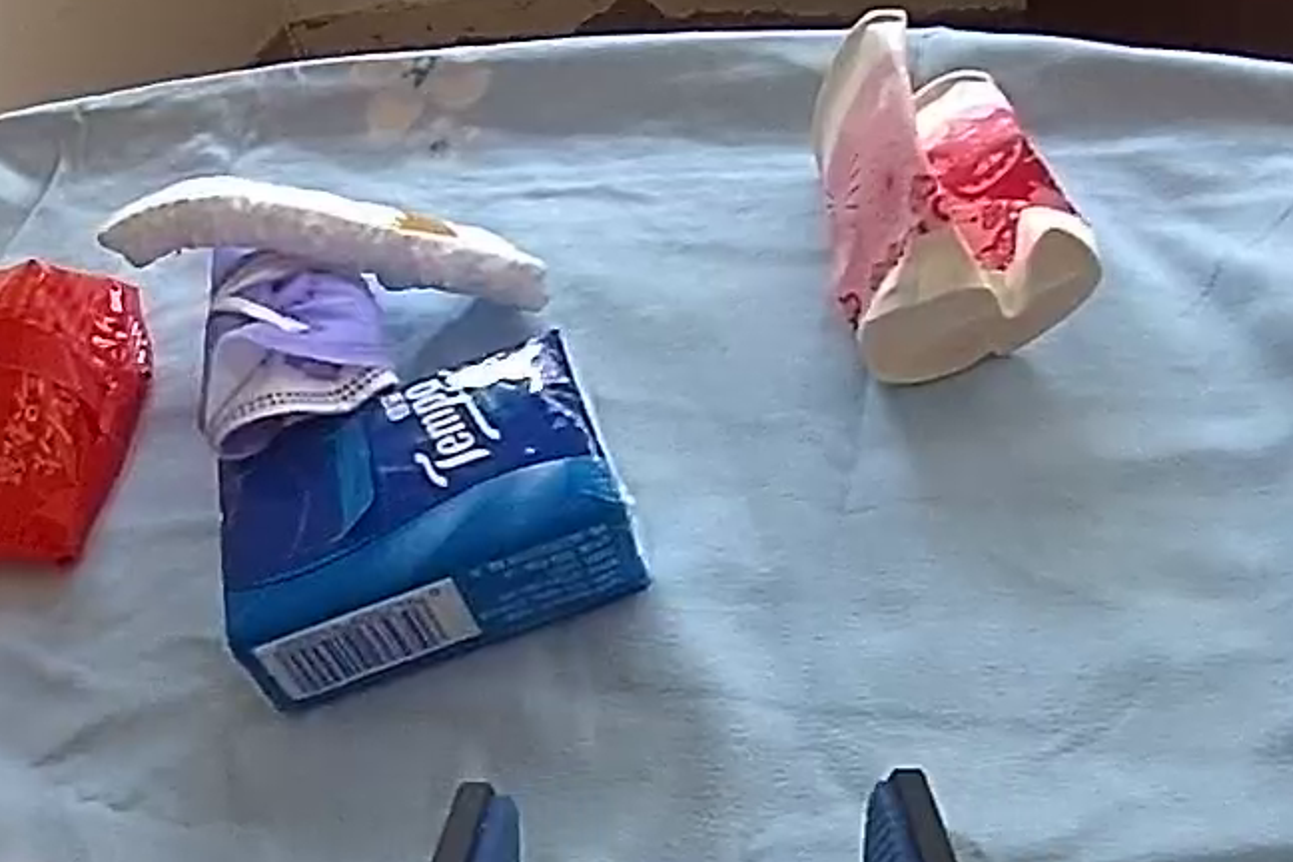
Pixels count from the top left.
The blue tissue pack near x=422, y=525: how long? 7.3 cm.
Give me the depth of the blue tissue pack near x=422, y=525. 21.0 cm.
